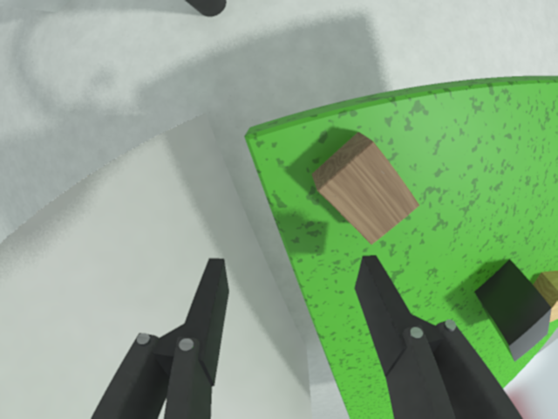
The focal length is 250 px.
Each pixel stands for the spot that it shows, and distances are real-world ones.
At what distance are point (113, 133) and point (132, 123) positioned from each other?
90 millimetres

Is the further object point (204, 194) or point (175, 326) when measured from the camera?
point (204, 194)

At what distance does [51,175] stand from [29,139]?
215 millimetres

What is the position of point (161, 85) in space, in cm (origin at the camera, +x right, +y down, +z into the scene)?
(-37.2, -39.4, 67.9)

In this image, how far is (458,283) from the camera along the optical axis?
16.4 cm

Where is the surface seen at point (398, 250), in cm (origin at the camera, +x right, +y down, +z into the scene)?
(7.5, 2.5, 14.6)

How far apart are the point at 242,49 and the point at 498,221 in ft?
2.442

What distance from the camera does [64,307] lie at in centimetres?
16.4

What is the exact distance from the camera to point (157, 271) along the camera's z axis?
334mm

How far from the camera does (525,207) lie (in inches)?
5.19

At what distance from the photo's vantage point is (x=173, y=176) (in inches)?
17.86

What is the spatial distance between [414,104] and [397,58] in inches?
29.43

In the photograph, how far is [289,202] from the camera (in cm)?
13.0

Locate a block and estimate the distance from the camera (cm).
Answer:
(364, 188), 10.4 cm

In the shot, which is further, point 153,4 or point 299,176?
point 153,4

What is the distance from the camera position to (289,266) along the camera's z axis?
101.7cm

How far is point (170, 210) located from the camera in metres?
0.417

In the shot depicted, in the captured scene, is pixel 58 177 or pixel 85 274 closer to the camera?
pixel 85 274
